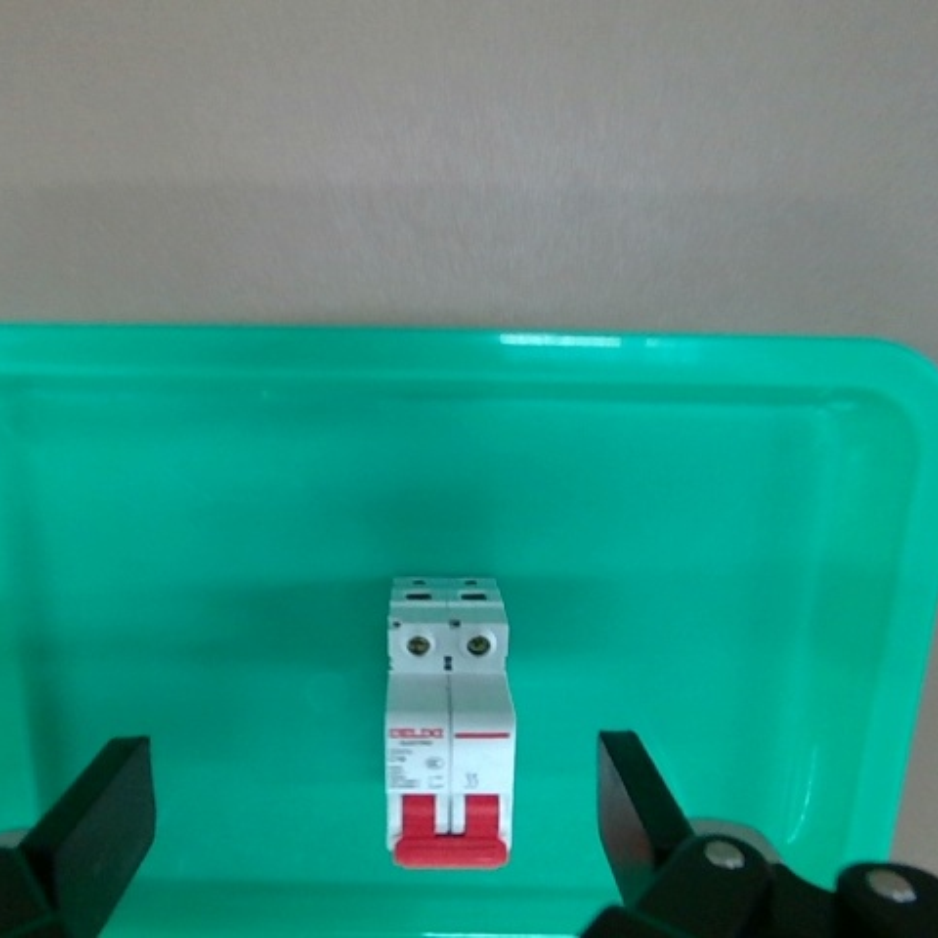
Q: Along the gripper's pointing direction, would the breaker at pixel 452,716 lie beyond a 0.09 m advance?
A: no
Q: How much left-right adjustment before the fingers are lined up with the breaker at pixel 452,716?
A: Should be 19 mm to the right.
